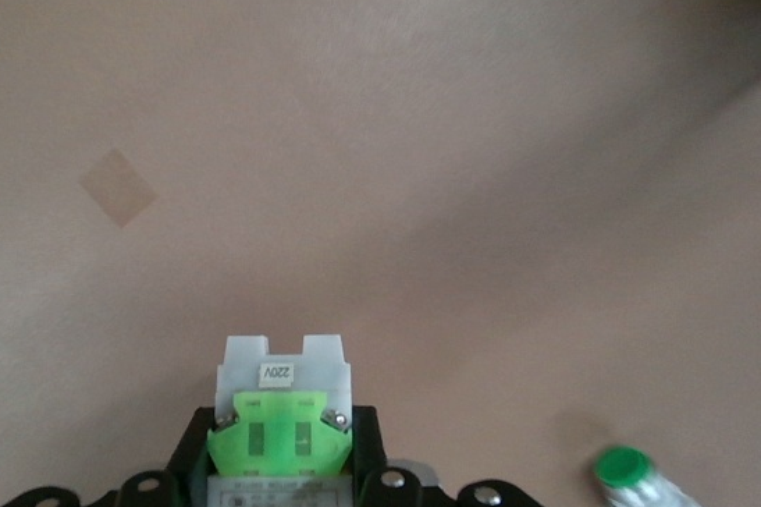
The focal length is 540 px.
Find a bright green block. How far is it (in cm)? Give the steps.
Pixel: (280, 436)
Edges: (210, 433), (351, 433)
Apparent size = 351 - 210 = 141 px
True size ≈ 3.6 cm
Distance from the camera = focal length × true size / apparent size = 540 × 3.6 / 141 = 13.8 cm
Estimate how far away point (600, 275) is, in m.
0.267
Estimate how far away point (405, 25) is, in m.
0.249
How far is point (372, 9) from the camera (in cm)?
24.8
